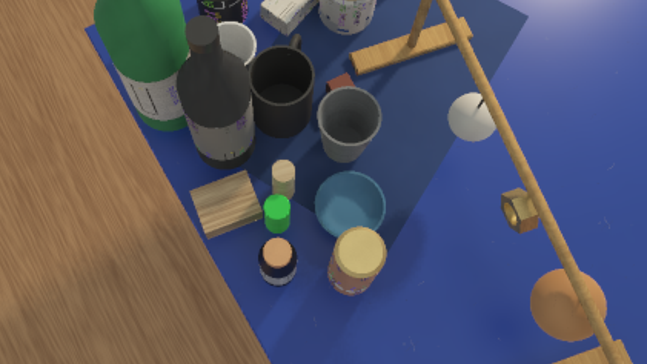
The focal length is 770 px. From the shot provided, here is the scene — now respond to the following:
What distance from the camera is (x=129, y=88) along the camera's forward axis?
84.4cm

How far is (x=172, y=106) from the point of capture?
0.885m

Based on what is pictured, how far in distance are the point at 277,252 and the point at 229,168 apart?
0.559 feet

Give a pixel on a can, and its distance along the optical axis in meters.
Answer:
(355, 260), 0.789 meters

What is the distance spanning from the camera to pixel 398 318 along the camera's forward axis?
0.909m

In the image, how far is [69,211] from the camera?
1.727 metres

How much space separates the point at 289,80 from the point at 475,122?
0.246 metres

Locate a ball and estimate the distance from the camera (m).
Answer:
(471, 119), 0.848 m

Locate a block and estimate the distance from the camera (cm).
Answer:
[226, 205], 90.0 cm

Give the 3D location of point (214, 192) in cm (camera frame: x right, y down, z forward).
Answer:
(-12.9, 1.2, 90.4)

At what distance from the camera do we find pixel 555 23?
1025mm

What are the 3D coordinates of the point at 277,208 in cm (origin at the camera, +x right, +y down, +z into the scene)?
(-5.2, 2.9, 86.1)

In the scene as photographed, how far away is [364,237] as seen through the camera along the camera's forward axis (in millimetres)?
796

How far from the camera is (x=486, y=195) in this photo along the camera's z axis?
3.133ft

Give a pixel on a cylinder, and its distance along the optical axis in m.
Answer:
(277,214), 0.859 m

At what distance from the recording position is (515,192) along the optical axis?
0.807 metres
